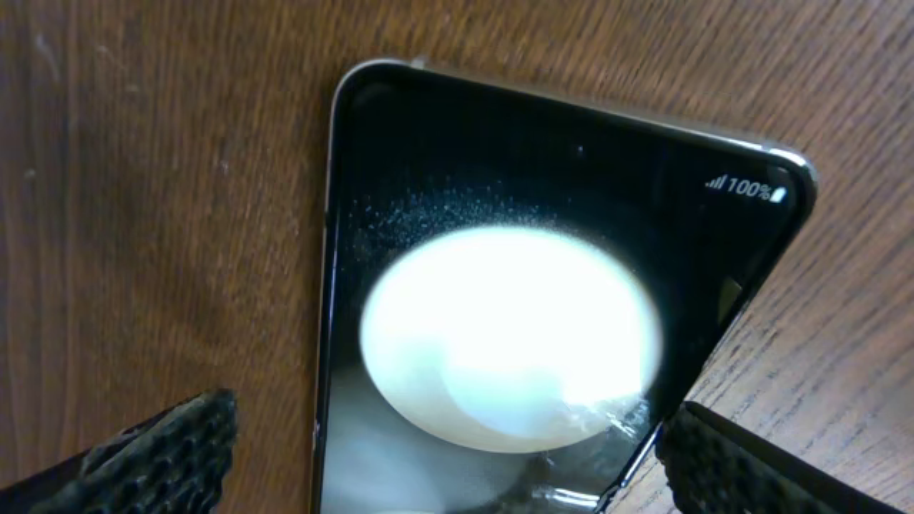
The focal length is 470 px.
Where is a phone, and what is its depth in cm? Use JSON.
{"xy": [560, 233], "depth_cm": 7.6}
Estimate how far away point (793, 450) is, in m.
0.106
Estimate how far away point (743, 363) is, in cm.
9.5
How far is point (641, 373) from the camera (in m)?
0.089
